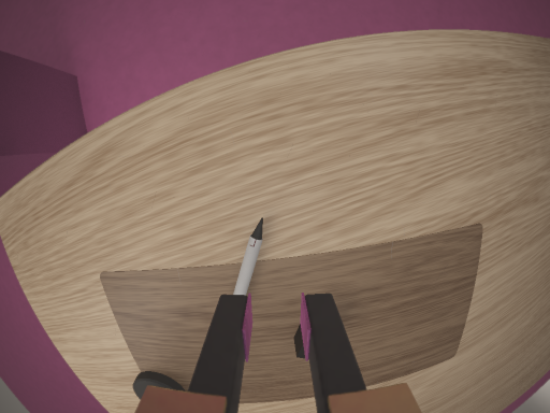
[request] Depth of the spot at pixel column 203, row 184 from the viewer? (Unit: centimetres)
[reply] 26.5 cm
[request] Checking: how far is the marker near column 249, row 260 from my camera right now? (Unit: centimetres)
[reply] 26.7 cm
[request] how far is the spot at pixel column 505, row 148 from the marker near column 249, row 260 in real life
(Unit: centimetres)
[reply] 38.7 cm
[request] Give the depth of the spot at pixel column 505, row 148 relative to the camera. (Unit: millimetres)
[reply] 265 mm
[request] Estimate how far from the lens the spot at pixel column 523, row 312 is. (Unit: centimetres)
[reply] 32.9 cm
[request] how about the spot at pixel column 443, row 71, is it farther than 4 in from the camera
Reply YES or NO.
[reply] YES
